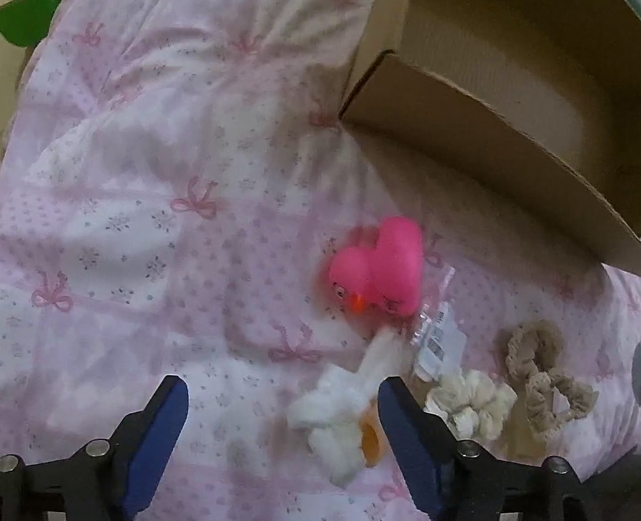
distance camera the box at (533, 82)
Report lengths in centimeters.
Depth: 20.8 cm.

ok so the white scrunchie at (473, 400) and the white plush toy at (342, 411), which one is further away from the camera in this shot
The white scrunchie is the farther one.

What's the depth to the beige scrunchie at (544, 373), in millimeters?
That's 160 mm.

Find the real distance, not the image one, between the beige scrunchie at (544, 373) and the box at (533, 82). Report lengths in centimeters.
roughly 21.9 cm

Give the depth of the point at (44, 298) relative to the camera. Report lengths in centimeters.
Estimated at 12.8 cm.

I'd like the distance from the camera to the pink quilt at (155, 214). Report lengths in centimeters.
About 15.0 cm from the camera.

